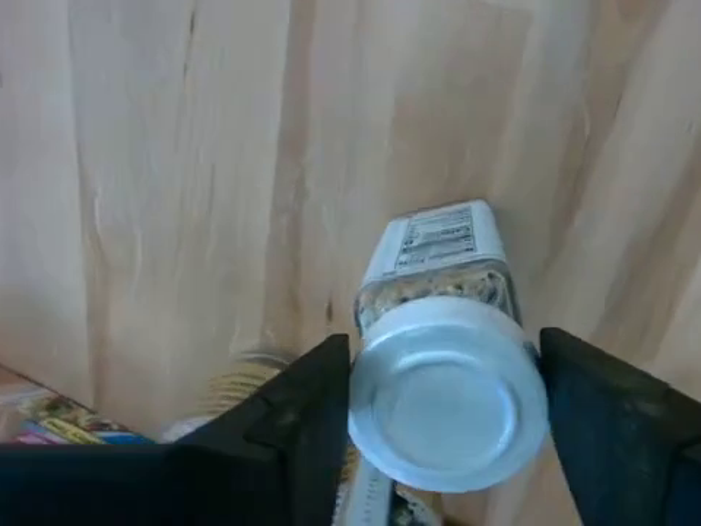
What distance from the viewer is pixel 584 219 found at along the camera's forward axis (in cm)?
18.2

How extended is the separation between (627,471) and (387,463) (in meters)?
0.049

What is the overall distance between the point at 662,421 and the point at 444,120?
14.3cm

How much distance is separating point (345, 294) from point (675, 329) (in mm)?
145

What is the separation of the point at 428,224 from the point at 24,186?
0.183 m

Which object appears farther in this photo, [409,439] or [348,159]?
[348,159]

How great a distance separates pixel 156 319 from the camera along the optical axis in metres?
0.238

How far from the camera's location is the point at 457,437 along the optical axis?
0.093m

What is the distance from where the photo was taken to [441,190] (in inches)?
7.46

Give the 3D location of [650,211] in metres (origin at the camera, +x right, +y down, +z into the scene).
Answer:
(0.119, -0.021, 0.176)

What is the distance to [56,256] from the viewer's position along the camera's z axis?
0.772 feet

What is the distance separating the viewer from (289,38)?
0.590 ft

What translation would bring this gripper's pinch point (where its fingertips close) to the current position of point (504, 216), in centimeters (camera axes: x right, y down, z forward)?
(4.2, -3.9, 8.0)

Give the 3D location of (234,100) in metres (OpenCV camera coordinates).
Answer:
(-0.045, -0.064, 0.192)

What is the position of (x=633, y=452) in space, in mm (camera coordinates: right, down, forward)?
(40, 27, 62)

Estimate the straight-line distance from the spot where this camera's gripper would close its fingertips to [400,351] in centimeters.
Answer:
2.0

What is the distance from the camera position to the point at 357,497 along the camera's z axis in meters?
0.176

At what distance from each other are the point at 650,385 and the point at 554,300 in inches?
5.22

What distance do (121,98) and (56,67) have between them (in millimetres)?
28

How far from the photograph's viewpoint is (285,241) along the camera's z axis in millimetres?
210

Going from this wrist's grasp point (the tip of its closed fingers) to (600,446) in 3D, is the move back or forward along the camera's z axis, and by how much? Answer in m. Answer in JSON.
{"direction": "back", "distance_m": 0.037}

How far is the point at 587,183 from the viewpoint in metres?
0.177

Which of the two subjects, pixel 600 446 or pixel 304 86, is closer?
pixel 600 446

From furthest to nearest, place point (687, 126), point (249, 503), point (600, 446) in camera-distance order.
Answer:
point (687, 126), point (600, 446), point (249, 503)

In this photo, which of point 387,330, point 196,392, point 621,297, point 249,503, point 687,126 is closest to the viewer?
point 249,503

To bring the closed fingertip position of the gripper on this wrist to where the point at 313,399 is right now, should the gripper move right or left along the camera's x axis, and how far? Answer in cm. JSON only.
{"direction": "left", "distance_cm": 2.6}

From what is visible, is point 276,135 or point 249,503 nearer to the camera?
point 249,503
